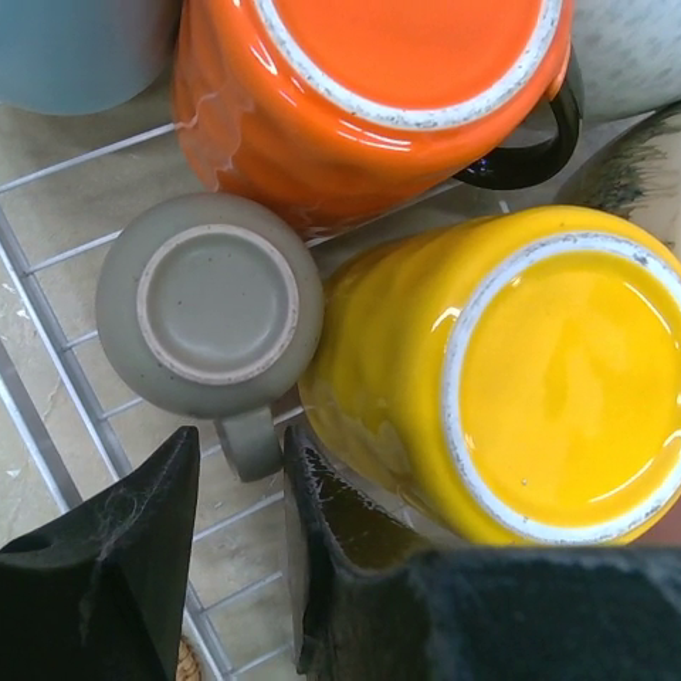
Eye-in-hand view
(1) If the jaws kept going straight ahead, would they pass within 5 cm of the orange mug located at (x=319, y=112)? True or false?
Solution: false
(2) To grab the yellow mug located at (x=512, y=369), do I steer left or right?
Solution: right
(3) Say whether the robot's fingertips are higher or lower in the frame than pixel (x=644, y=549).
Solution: higher
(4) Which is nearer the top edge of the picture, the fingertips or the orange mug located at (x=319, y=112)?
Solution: the orange mug located at (x=319, y=112)
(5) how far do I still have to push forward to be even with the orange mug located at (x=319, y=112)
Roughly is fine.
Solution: 2 cm
